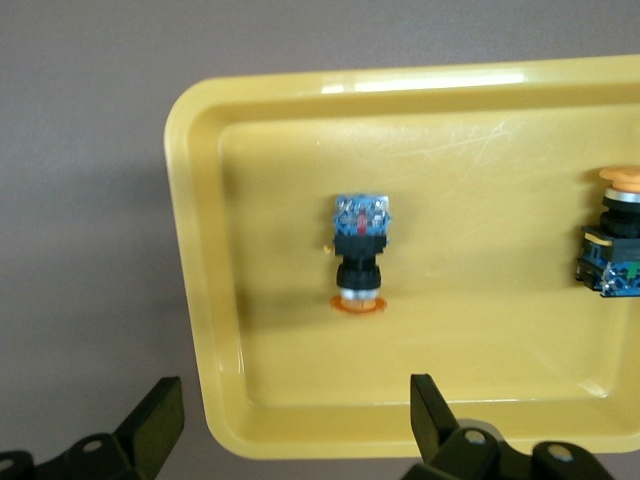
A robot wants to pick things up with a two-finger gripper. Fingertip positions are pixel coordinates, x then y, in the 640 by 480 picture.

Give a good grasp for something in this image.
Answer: [[319, 251], [399, 249]]

